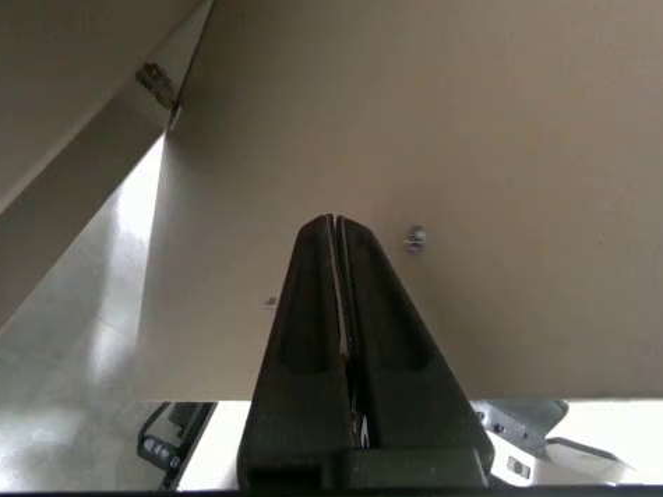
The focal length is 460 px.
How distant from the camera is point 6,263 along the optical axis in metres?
0.48

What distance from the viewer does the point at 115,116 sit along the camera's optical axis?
0.59 metres

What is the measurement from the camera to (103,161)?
1.863 ft

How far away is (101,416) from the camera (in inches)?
24.90

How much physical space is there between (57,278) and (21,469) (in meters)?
0.26

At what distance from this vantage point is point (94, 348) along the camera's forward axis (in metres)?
0.65

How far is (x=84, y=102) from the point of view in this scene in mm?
328

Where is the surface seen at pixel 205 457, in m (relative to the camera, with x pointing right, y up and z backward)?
(-0.145, -0.241, -0.511)

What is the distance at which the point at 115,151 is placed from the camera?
22.87 inches

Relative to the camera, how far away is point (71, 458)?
0.60 meters

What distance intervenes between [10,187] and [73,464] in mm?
480

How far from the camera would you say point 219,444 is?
526mm

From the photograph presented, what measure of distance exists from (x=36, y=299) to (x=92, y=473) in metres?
0.26

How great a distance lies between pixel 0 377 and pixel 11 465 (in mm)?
114

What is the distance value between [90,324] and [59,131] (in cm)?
42.1

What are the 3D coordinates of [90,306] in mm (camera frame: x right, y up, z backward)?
(-362, -87, -656)

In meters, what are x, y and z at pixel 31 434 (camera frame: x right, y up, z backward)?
(-0.403, -0.250, -0.577)
